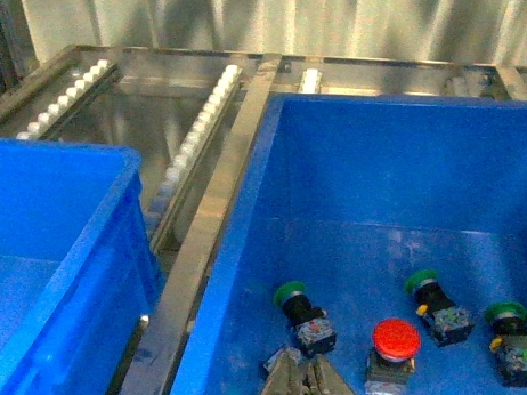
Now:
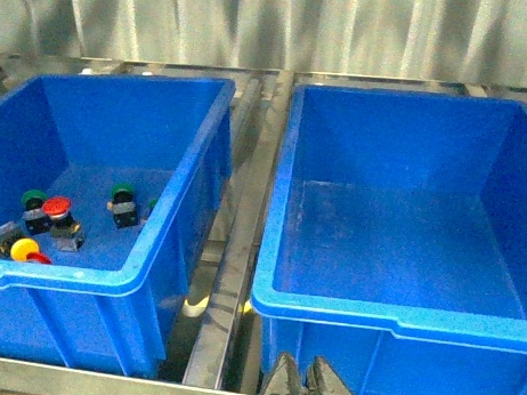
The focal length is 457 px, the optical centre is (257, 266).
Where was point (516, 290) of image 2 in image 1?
out of view
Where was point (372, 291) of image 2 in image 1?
hidden
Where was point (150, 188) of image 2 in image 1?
hidden
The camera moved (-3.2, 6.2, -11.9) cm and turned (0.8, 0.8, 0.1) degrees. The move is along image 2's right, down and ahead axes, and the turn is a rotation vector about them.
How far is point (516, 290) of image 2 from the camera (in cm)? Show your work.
Same point in image 1: out of view, so can't triangulate
Depth by eye: about 61.9 cm
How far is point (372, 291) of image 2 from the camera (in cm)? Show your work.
Same point in image 1: hidden, so can't triangulate
Depth by eye: about 61.4 cm
